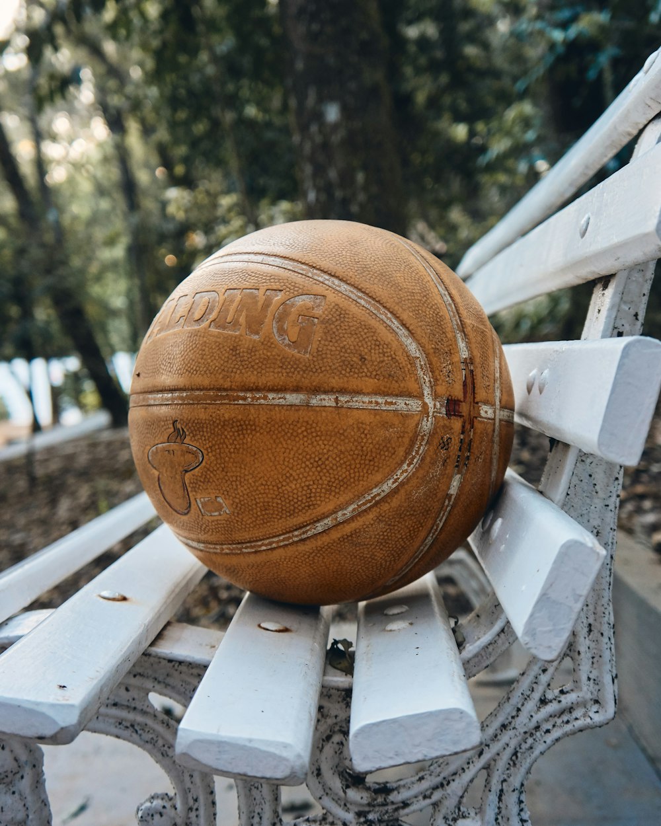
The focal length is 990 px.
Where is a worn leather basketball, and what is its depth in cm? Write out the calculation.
Location: (320, 412)
Opposite edges: (231, 581), (410, 244)
Apparent size = √((410 − 231)² + (581 − 244)²) = 382 px
Physical size ≈ 23.8 cm
Depth = focal length × physical size / apparent size = 990 × 23.8 / 382 = 61.7 cm
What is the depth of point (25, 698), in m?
0.513
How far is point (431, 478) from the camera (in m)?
0.608
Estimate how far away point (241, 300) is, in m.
0.622
